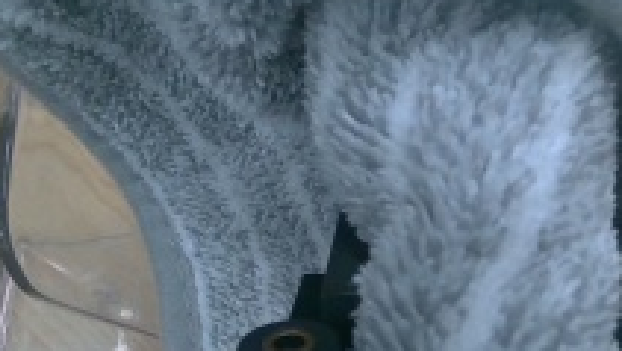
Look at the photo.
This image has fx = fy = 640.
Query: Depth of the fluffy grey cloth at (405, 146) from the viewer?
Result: about 76 mm
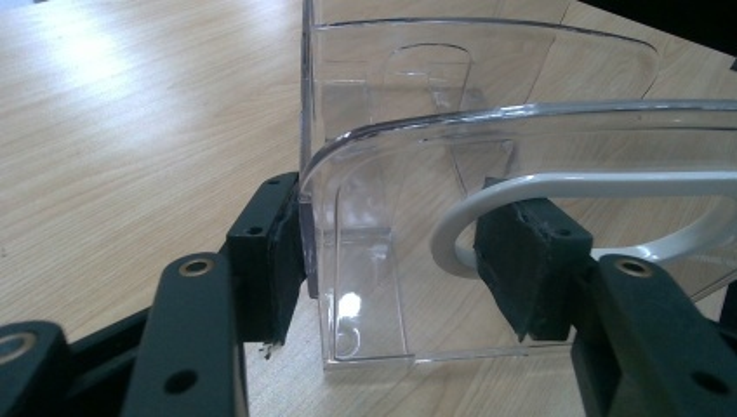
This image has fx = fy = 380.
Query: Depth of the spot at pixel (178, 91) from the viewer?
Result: about 300 mm
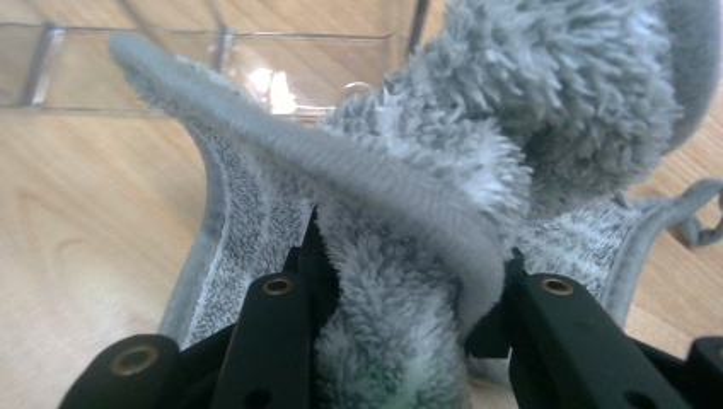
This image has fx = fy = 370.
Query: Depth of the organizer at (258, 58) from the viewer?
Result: about 167 mm
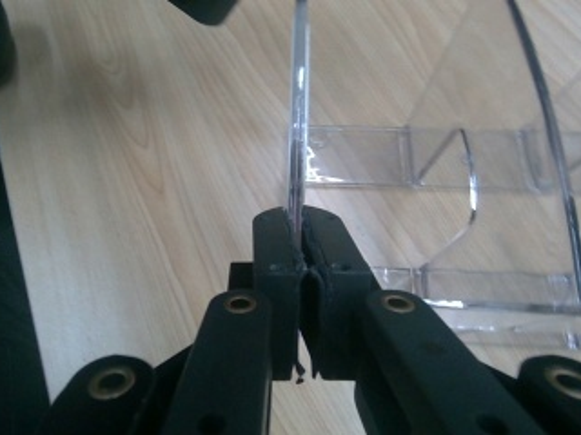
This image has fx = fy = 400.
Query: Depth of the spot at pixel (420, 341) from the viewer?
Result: about 63 mm
